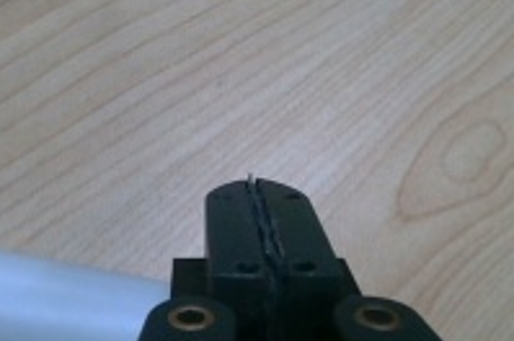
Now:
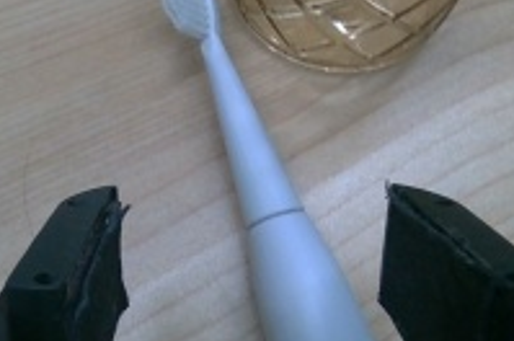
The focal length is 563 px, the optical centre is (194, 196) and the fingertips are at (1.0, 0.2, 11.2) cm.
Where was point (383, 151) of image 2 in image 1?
[39, 22]
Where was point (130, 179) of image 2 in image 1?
out of view
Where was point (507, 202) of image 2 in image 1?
[164, 56]
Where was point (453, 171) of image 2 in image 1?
[111, 33]
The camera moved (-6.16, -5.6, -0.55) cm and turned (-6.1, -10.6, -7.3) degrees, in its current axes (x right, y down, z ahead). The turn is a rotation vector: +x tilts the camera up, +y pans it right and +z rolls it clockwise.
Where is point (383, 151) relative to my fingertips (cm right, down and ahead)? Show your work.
Same point in image 1: (39, 22)
Lens distortion: small
Without the rotation = (39, 22) rotated by (6.1, 10.6, 7.3) degrees = (170, -52)
Parallax in x = 170 - 383 = -213 px
Pixels from centre = 170 - 194 = -24 px
Depth = (focal length * move right - pixels from centre * move ahead) / parallax = (563 * (-6.16) - (-24) * (-0.55)) / (-213) = (-3468.08 - 13.2) / (-213) = -3481.28 / (-213) = 16.3 cm
Right of the camera = (x - centre x) * depth / focal length = (383 - 194) * 16.3 / 563 = 5.5 cm
Down from the camera = (y - centre y) * depth / focal length = (151 - 196) * 16.3 / 563 = -1.3 cm
From the fingertips = (right, down, depth) - fingertips = (5.5, -1.3, 16.3) - (1.0, 0.2, 11.2) = (4.5, -1.5, 5.1) cm
Between the fingers? no
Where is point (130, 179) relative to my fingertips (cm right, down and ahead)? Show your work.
Same point in image 1: out of view, so can't triangulate
Depth ~ 16.2 cm
Right of the camera = (x - centre x) * depth / focal length = (130 - 194) * 16.2 / 563 = -1.8 cm
Down from the camera = (y - centre y) * depth / focal length = (179 - 196) * 16.2 / 563 = -0.5 cm
From the fingertips = (right, down, depth) - fingertips = (-1.8, -0.5, 16.2) - (1.0, 0.2, 11.2) = (-2.8, -0.7, 5.0) cm
Between the fingers? no
